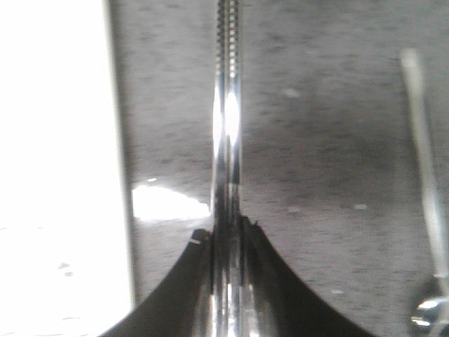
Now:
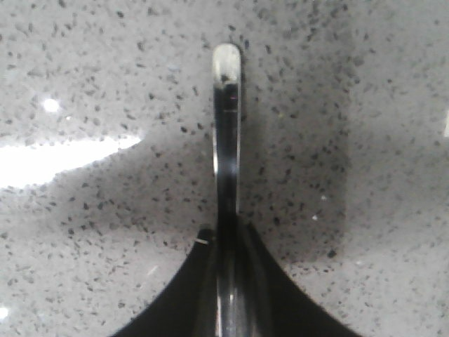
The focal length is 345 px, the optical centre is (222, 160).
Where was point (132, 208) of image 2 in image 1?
[364, 140]
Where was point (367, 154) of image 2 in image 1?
out of view
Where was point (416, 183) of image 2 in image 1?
out of view
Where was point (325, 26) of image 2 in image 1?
out of view
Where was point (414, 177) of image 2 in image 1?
out of view
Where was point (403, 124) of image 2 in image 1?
out of view
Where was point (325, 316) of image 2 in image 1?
on the gripper
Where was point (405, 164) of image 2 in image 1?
out of view
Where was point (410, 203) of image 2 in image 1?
out of view
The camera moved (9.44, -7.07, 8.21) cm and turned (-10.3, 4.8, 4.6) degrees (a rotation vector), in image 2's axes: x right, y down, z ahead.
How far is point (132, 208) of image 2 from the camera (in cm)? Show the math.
Match in image 1: (364, 140)
Lens distortion: small
Without the rotation = (364, 140) rotated by (10.3, -4.8, -4.6) degrees = (330, 68)
Shift in x = 330 - 132 = 198 px
Pixels from centre = 330 - 222 = 108 px
Depth = (focal length * move right - pixels from centre * move ahead) / shift = (345 * 9.44 - 108 * 8.21) / 198 = (3256.8 - 886.68) / 198 = 2370.12 / 198 = 12.0 cm
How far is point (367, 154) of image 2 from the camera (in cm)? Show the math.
Match in image 1: out of view, so can't triangulate
Depth by eye ≈ 12.4 cm
